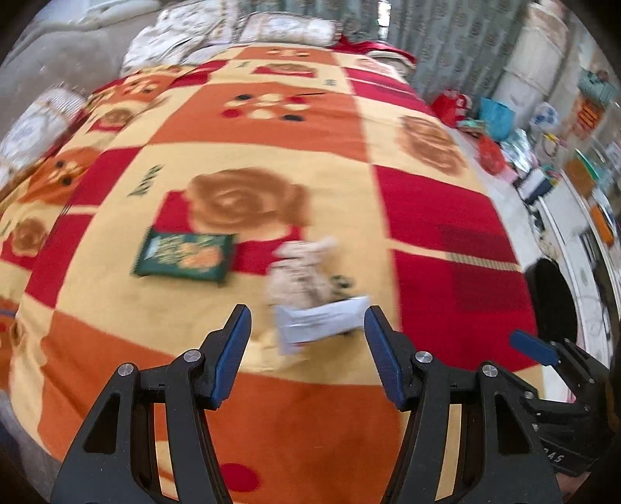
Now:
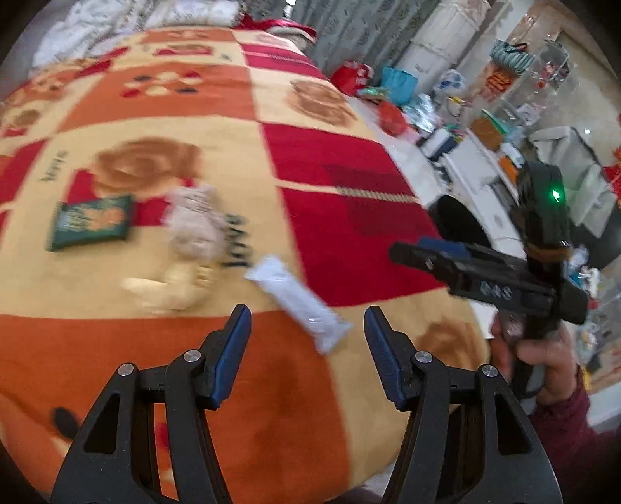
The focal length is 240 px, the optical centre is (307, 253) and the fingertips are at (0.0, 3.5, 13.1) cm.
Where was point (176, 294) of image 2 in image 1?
[272, 356]
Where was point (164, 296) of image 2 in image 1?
[260, 355]
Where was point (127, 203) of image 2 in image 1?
[225, 243]
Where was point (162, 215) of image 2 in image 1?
[263, 264]
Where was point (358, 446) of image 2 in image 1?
out of view
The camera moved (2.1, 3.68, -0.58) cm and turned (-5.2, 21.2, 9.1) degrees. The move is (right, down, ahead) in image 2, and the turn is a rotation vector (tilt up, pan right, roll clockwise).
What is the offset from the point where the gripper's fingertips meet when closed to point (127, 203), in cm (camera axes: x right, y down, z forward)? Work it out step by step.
Same point in image 1: (225, 243)
Lens distortion: too large to triangulate
Depth ≈ 16.0 cm
Right of the camera ≈ -15.5 cm
Down from the camera ≈ -4.3 cm
Offset = (right, down, depth) − fingertips = (-15.5, -4.3, 16.0) − (0.0, 3.5, 13.1) = (-15.5, -7.8, 2.9) cm
Between the fingers? no
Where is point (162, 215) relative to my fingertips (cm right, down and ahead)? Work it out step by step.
Same point in image 1: (263, 264)
Lens distortion: too large to triangulate
Depth ≈ 18.0 cm
Right of the camera ≈ -12.7 cm
Down from the camera ≈ -3.3 cm
Offset = (right, down, depth) − fingertips = (-12.7, -3.3, 18.0) − (0.0, 3.5, 13.1) = (-12.7, -6.8, 4.9) cm
Between the fingers? no
